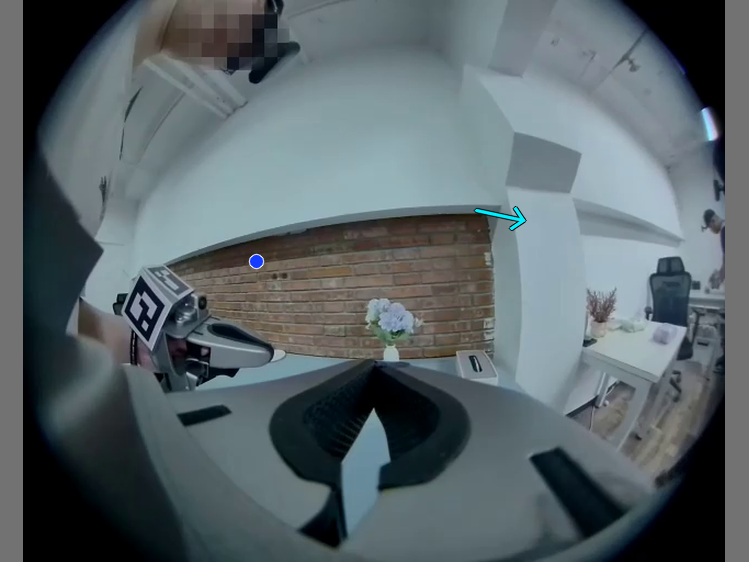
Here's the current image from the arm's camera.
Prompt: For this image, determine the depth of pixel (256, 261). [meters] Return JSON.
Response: {"result_m": 0.855}

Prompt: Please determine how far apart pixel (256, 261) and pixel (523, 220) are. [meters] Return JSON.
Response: {"result_m": 1.331}

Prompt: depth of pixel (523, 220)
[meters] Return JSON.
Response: {"result_m": 0.485}

